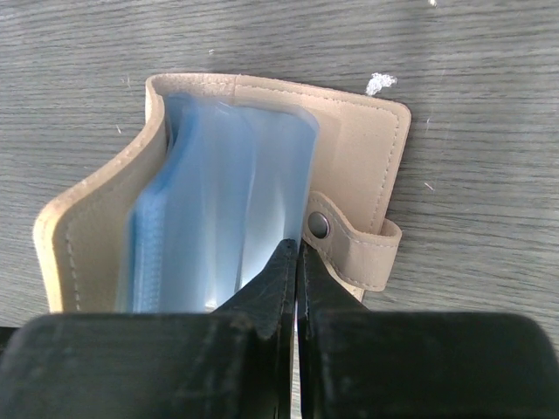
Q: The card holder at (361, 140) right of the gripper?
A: Yes.
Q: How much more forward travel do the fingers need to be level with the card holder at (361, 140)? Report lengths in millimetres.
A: 15 mm.
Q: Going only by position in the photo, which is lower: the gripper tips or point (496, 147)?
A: The gripper tips.
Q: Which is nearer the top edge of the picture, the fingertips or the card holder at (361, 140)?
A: The card holder at (361, 140).
